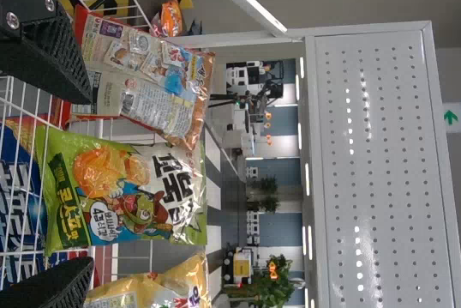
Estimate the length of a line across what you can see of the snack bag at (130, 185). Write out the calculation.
Actual size ≈ 21.9 cm
Edges: (44, 191), (204, 180)
Size in pixels = √((204 − 44)² + (191 − 180)²) = 160 px
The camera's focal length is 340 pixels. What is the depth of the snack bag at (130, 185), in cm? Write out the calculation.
Depth = focal length × actual size ÷ size in pixels = 340 × 21.9 ÷ 160 = 46.5 cm
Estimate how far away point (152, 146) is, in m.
0.498
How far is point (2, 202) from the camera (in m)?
0.417
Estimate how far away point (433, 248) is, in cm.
45.9
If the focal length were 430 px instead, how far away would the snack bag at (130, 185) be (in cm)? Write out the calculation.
Depth = focal length × actual size ÷ size in pixels = 430 × 21.9 ÷ 160 = 58.9 cm
